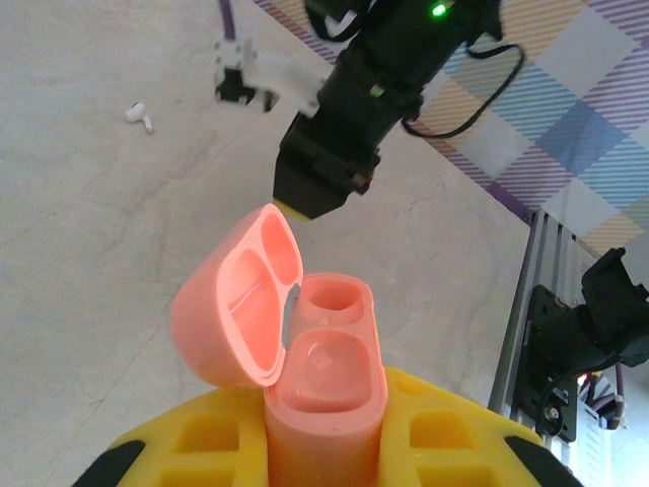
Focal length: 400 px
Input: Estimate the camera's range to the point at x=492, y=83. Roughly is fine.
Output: 63 centimeters.
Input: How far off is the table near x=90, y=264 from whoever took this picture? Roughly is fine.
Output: 29 centimeters.
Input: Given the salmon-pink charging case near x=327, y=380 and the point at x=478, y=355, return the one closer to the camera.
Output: The salmon-pink charging case near x=327, y=380.
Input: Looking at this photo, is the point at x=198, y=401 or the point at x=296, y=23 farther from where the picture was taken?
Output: The point at x=296, y=23.
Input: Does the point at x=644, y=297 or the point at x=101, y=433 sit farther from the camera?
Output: The point at x=644, y=297.
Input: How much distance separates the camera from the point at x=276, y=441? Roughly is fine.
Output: 6 centimeters.
